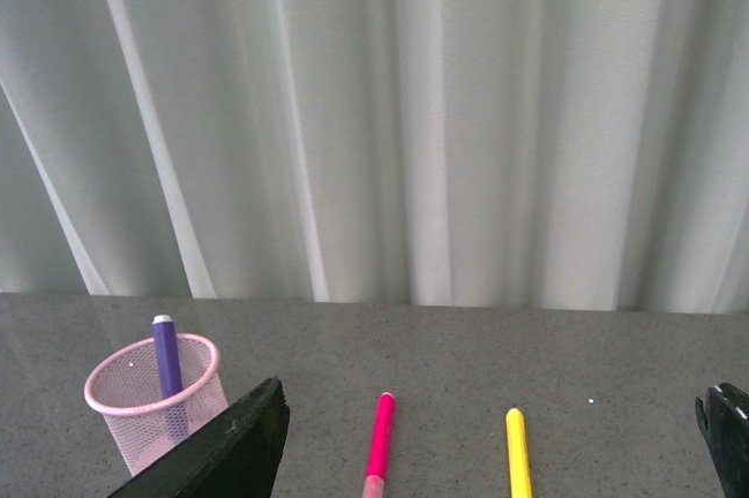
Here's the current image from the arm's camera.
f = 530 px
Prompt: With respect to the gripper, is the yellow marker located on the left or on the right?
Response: Right.

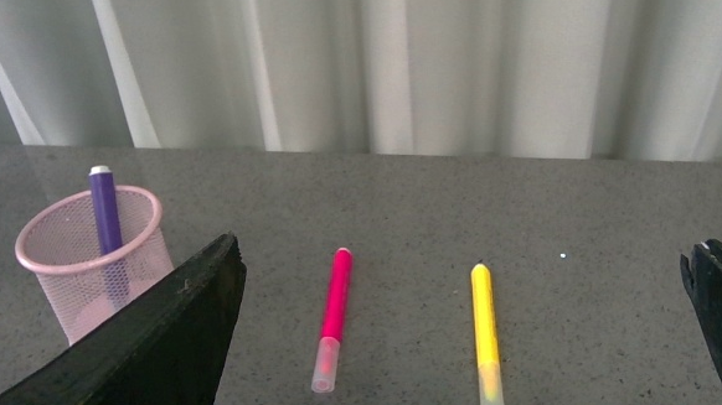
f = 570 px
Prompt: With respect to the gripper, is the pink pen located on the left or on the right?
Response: Left.

